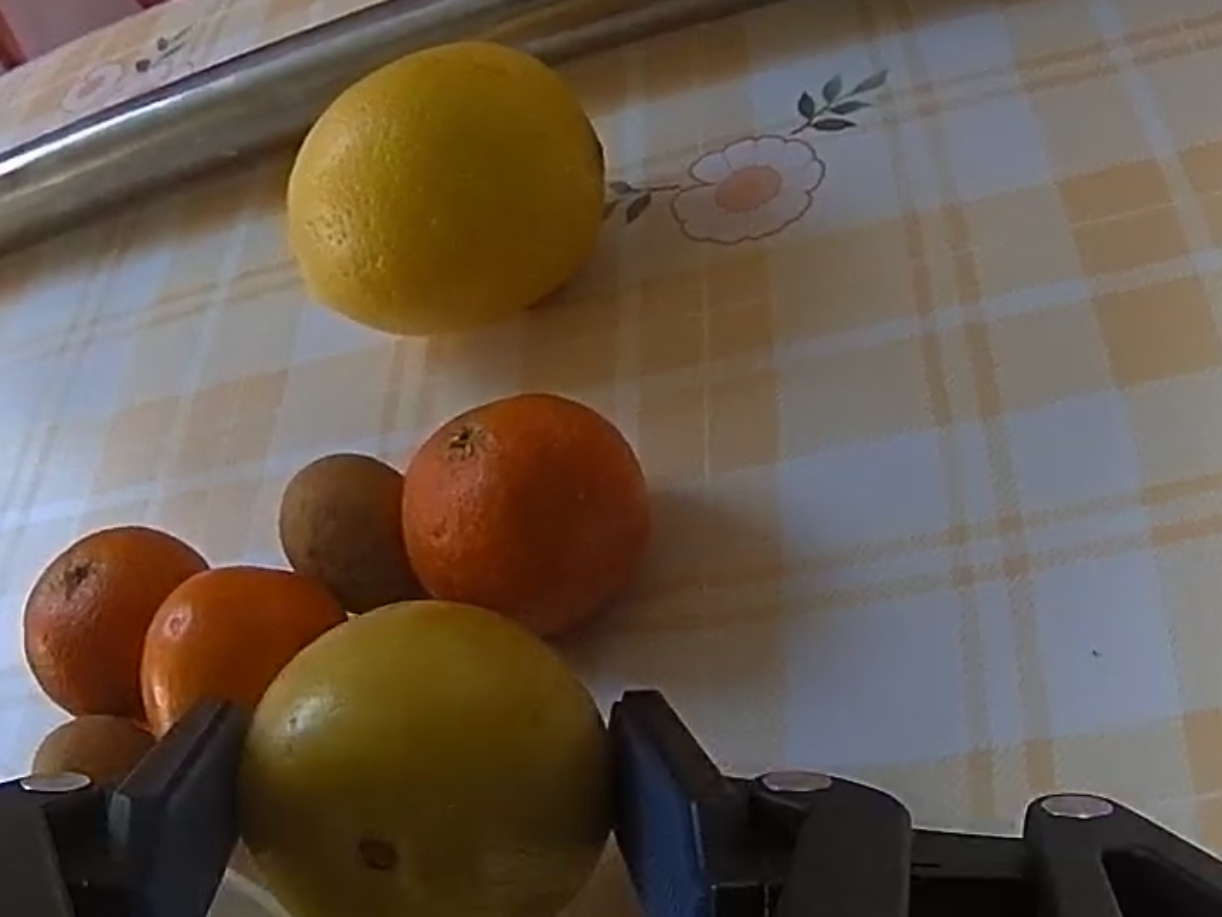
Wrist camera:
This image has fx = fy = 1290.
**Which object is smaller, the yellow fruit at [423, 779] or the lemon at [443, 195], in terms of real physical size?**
the yellow fruit

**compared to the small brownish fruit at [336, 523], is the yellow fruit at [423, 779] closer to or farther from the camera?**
closer

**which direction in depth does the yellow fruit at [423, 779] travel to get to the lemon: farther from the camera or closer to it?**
farther

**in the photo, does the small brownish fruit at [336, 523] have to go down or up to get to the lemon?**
up

